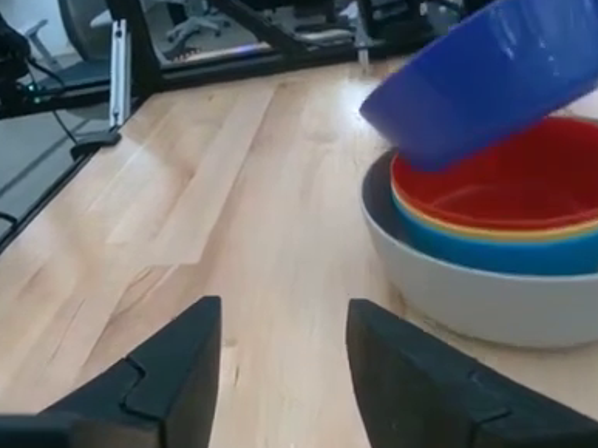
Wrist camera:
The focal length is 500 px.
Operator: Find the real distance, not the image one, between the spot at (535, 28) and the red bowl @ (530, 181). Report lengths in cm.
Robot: 13.0 cm
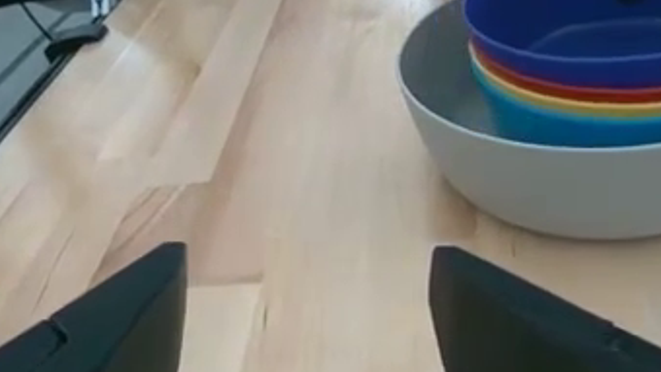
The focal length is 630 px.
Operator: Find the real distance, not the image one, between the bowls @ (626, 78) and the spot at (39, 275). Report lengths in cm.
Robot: 28.0 cm
